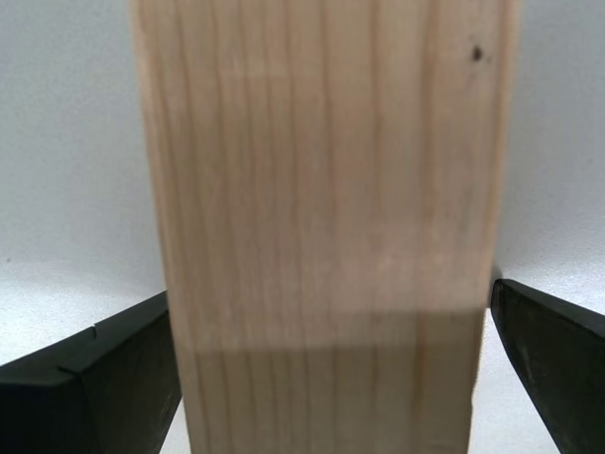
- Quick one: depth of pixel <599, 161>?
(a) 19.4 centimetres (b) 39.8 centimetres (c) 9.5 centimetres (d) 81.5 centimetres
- c
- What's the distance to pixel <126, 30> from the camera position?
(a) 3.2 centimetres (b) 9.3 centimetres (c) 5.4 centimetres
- b
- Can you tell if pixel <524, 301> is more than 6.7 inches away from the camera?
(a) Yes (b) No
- b
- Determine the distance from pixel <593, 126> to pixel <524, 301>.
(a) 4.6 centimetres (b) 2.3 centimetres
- a
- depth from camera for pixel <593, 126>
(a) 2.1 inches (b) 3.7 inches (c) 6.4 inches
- b
